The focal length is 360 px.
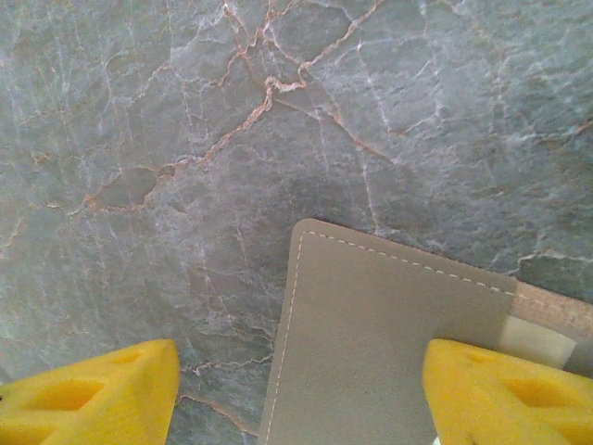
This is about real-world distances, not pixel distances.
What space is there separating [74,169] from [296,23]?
14.4 cm

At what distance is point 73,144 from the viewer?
0.584 feet

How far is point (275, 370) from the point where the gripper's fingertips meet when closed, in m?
0.042

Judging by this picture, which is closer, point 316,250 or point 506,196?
point 506,196

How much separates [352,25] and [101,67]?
117 millimetres

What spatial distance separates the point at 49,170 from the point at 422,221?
202 mm

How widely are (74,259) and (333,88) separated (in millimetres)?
181

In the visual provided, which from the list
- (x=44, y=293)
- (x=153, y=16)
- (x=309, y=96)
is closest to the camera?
(x=309, y=96)

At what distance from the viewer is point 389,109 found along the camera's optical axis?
9.0 centimetres

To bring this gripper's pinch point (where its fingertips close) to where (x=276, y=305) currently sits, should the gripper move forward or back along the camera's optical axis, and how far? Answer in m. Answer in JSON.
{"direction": "forward", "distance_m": 0.030}

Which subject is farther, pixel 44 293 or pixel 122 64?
pixel 44 293

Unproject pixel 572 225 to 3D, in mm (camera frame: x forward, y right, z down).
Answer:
(74, 56, 1)

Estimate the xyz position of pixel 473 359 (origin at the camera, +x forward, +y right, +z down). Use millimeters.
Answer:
(78, 38, 30)

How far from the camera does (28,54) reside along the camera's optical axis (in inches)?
7.31

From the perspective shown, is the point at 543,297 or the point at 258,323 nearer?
the point at 543,297

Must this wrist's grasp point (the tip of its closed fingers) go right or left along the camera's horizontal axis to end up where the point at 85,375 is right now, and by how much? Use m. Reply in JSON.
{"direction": "left", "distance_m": 0.043}

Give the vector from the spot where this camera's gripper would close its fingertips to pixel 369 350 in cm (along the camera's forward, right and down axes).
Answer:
(1.3, 2.0, 0.3)

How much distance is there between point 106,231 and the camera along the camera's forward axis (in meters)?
0.177

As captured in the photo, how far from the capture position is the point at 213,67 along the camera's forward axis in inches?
4.67

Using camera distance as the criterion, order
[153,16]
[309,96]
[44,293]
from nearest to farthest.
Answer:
1. [309,96]
2. [153,16]
3. [44,293]

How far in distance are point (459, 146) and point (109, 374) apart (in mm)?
89

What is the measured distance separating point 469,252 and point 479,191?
0.58 inches

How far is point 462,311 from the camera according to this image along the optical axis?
0.089 metres

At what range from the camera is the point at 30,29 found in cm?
18.0

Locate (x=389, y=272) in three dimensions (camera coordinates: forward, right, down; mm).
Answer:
(97, 24, 14)

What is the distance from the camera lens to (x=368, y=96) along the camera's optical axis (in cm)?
9.2

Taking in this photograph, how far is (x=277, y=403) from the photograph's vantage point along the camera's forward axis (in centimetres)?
13.3
